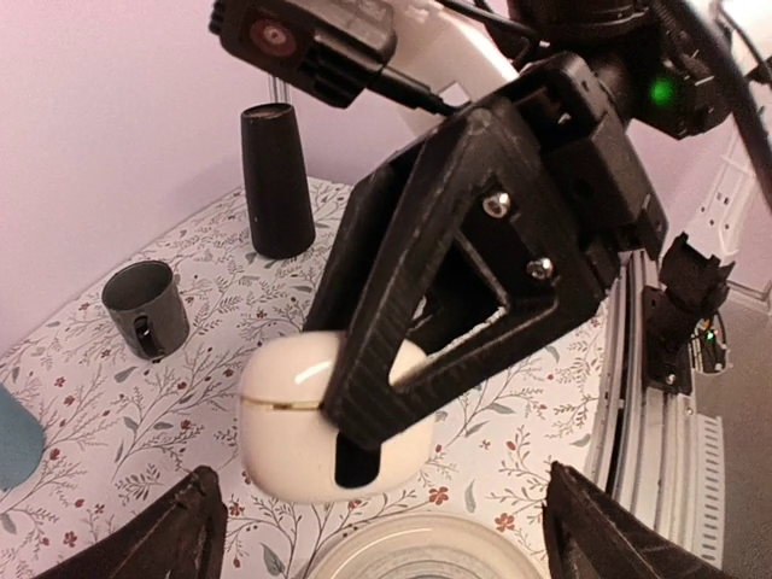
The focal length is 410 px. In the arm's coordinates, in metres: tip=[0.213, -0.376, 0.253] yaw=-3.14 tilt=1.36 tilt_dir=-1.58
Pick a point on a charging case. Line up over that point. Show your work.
Charging case: at (284, 422)
Going straight down, the gripper lands at: (383, 494)
Error right in the picture ≈ -0.023 m
Error up in the picture ≈ 0.007 m
Picture right, in the arm's axes = (cos(yaw), sin(yaw)) = (cos(-3.14), sin(-3.14)) = (-1.000, -0.002)
Picture up, in the arm's axes = (-sin(yaw), cos(yaw)) = (0.002, -1.000)
Move = error right × picture right + error up × picture up = -0.023 × (-1.000, -0.002) + 0.007 × (0.002, -1.000) = (0.023, -0.007) m
New position = tip + move = (0.213, -0.376) + (0.023, -0.007) = (0.236, -0.383) m
Length of the move = √(0.023² + (-0.007)²) = 0.024 m
Already lined up (within 0.02 m)? 0.024 ≥ 0.02, so no
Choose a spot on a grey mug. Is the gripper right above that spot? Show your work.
Grey mug: at (144, 308)
Going straight down, the gripper lands at: (383, 494)
Error right in the picture ≈ -0.244 m
Error up in the picture ≈ 0.241 m
Picture right, in the arm's axes = (cos(yaw), sin(yaw)) = (cos(-3.14), sin(-3.14)) = (-1.000, -0.002)
Picture up, in the arm's axes = (-sin(yaw), cos(yaw)) = (0.002, -1.000)
Move = error right × picture right + error up × picture up = -0.244 × (-1.000, -0.002) + 0.241 × (0.002, -1.000) = (0.244, -0.241) m
New position = tip + move = (0.213, -0.376) + (0.244, -0.241) = (0.457, -0.617) m
Length of the move = √(0.244² + (-0.241)²) = 0.343 m
Lined up (within 0.02 m)? 0.343 ≥ 0.02, so no
